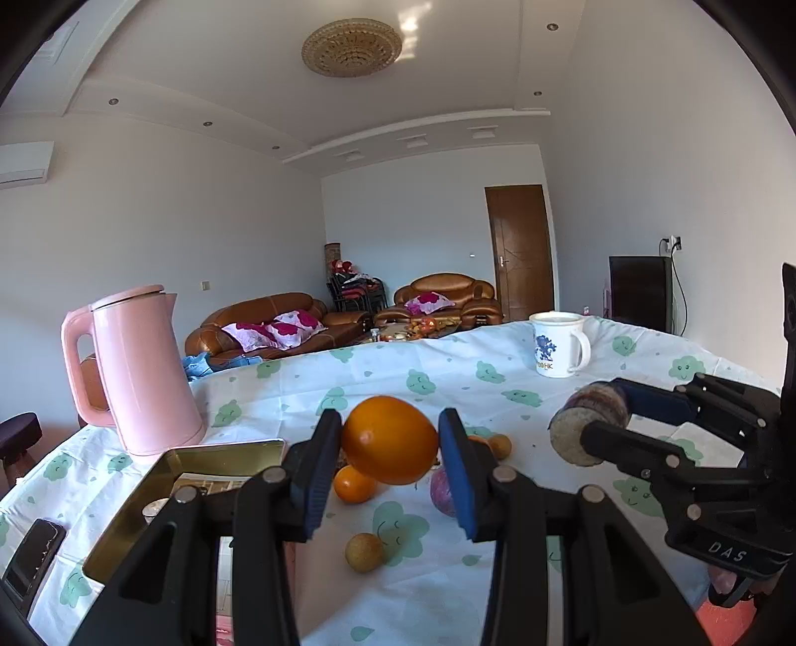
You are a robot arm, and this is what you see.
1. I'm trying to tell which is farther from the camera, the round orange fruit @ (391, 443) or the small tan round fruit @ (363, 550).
small tan round fruit
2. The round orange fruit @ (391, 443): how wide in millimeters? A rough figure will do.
37
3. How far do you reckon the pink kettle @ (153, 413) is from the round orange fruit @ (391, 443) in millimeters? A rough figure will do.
367
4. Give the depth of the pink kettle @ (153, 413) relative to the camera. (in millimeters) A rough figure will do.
299
